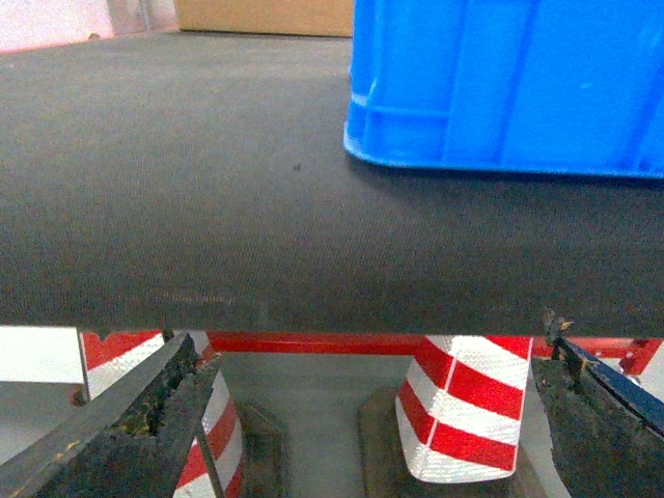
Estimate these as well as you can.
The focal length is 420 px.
measured depth of point (256, 261) (centimetres) ... 19.0
point (407, 384) distance from point (585, 71) (centimetres) ... 81.5
camera depth of point (585, 71) (centimetres) ... 17.3
nearer of point (356, 145) and point (351, 295) ... point (351, 295)
point (369, 129) camera depth (centimetres) ... 20.2
estimated depth of point (63, 433) (centimetres) ... 6.3
